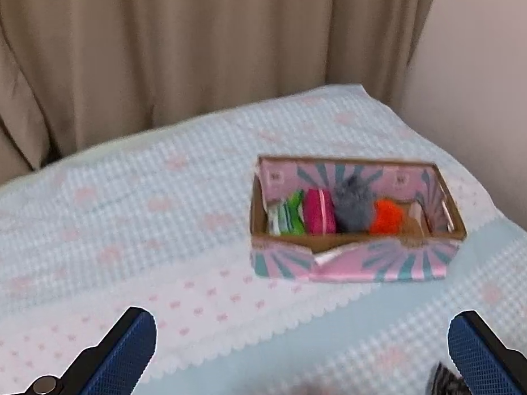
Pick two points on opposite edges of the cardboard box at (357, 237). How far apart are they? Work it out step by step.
Actual size ~ 20.3 cm
Endpoints: (357, 281), (359, 158)
Apparent size = sqrt((359 - 357)**2 + (281 - 158)**2) = 123 px
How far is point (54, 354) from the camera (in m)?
0.397
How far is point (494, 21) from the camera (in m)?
0.653
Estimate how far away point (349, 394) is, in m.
0.415
